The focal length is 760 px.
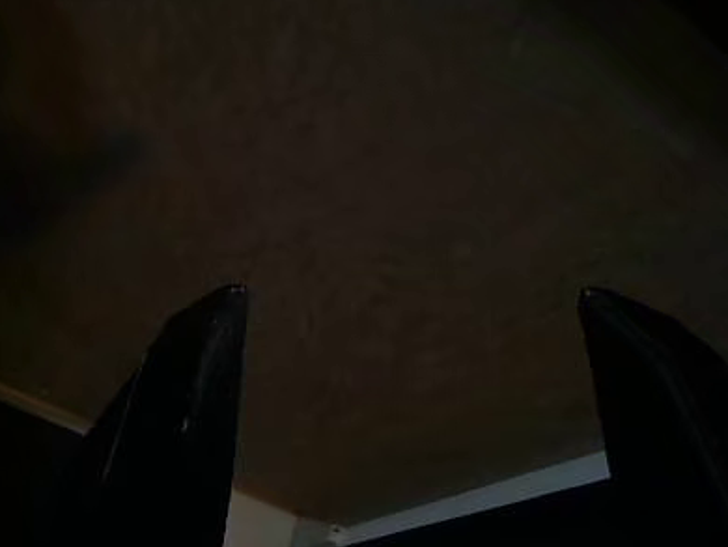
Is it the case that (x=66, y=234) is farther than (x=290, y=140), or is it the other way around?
(x=66, y=234)

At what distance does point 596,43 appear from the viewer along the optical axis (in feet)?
1.092

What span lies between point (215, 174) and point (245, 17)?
4.63 inches

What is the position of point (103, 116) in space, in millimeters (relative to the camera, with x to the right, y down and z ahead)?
(-150, -91, 428)

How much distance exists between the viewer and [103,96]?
0.415 m

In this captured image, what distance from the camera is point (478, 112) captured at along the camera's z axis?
1.236ft

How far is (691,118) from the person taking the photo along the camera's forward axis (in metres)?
0.353

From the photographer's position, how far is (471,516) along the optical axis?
2.389 ft

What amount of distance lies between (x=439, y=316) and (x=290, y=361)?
0.149 meters

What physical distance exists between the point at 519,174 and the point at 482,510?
41.3 cm

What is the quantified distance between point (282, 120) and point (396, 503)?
0.514m

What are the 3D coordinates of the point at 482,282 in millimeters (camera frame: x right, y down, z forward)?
(75, 5, 478)

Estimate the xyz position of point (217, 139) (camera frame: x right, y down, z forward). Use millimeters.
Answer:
(-84, -78, 428)

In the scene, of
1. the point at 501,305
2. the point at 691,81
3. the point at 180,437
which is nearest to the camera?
the point at 180,437

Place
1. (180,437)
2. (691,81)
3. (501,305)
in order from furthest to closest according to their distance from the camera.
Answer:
(501,305) > (691,81) > (180,437)

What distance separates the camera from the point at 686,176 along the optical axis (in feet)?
1.249

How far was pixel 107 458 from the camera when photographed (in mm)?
78

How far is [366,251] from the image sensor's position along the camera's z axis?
0.477 meters

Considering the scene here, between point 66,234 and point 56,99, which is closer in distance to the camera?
point 56,99

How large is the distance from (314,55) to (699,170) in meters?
0.201

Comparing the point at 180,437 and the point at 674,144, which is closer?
the point at 180,437

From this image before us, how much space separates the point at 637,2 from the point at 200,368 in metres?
0.292

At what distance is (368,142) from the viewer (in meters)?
0.407
